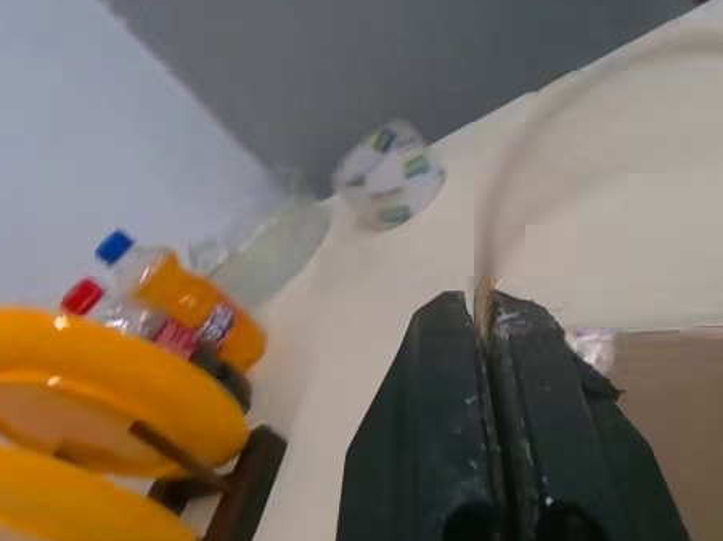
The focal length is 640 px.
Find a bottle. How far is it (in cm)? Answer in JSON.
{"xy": [153, 278], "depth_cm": 49.5}
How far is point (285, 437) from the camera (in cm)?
43.9
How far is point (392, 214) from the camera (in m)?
0.558
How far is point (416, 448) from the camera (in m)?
0.062
